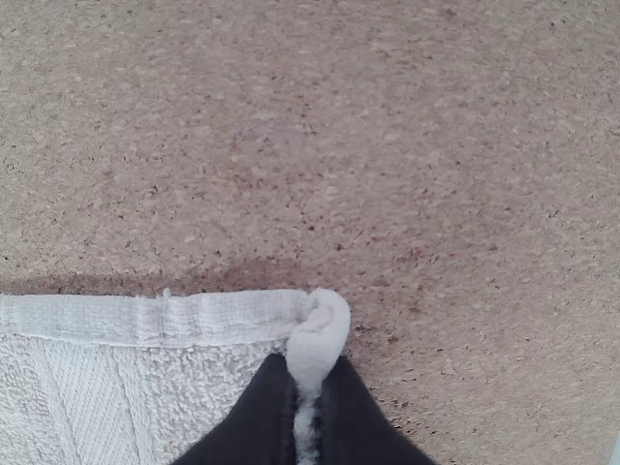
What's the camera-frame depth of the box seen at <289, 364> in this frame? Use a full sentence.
I'd need a view that shows the box, and this one doesn't.
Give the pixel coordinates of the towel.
<213, 320>
